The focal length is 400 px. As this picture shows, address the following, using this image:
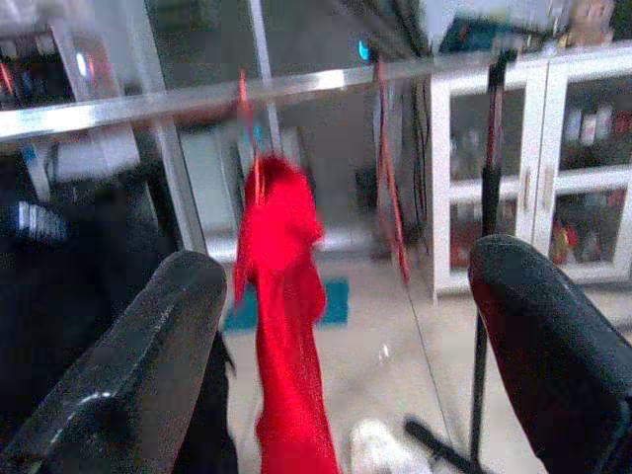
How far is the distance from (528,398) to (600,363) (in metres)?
0.025

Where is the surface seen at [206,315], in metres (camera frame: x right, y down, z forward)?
(-0.024, 0.017, 0.088)

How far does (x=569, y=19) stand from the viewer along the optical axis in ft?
4.514

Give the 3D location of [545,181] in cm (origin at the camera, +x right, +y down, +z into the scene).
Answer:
(74.4, -18.6, 131.2)

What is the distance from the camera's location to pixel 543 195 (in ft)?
4.361

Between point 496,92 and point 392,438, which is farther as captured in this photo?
point 392,438

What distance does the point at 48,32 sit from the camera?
1028mm

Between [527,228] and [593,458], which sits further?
[527,228]

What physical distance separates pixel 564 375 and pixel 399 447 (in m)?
1.032

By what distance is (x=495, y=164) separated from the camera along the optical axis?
2.279 feet

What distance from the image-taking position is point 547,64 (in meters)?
1.183

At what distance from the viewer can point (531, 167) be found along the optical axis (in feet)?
4.260

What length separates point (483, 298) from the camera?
0.315 ft

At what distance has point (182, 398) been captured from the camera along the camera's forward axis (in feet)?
0.250

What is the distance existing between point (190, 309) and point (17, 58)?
1.325m

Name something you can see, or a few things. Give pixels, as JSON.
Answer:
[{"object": "empty red hanger", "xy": [389, 188]}]

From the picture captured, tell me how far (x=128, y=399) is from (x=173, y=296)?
0.022 m

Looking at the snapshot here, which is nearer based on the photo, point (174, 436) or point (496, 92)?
point (174, 436)
